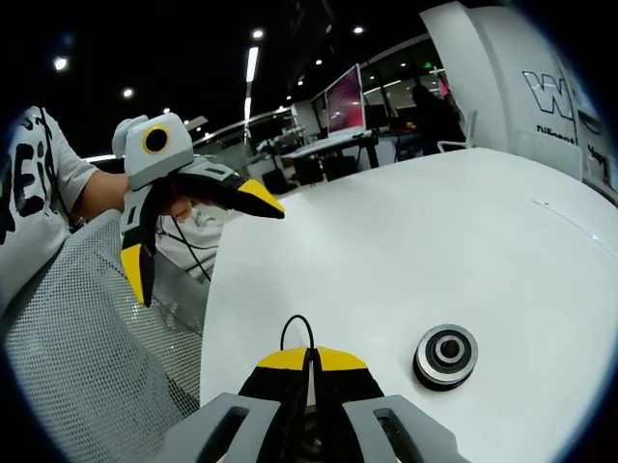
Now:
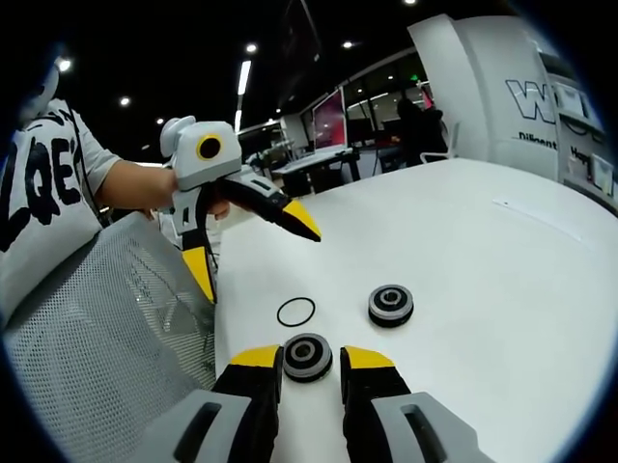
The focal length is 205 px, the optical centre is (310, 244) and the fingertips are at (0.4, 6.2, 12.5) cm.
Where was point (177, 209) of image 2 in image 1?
[125, 210]
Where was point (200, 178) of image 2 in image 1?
[150, 175]
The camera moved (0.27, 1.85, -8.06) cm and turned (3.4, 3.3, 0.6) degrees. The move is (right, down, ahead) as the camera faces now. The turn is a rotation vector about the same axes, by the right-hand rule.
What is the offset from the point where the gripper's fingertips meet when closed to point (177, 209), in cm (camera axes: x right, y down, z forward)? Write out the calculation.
In image 1: (125, 210)
Lens distortion: too large to triangulate
Estimated depth ≈ 17.3 cm
Right of the camera ≈ -13.5 cm
Down from the camera ≈ -3.6 cm
Offset = (right, down, depth) − fingertips = (-13.5, -3.6, 17.3) − (0.4, 6.2, 12.5) = (-13.9, -9.8, 4.8) cm
Would closing now pinch that exact spot? no
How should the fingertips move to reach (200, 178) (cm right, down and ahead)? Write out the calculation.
In image 1: (150, 175)
Lens distortion: too large to triangulate
Estimated depth ≈ 18.7 cm
Right of the camera ≈ -11.8 cm
Down from the camera ≈ -7.0 cm
Offset = (right, down, depth) − fingertips = (-11.8, -7.0, 18.7) − (0.4, 6.2, 12.5) = (-12.2, -13.2, 6.2) cm
Would closing now pinch that exact spot? no
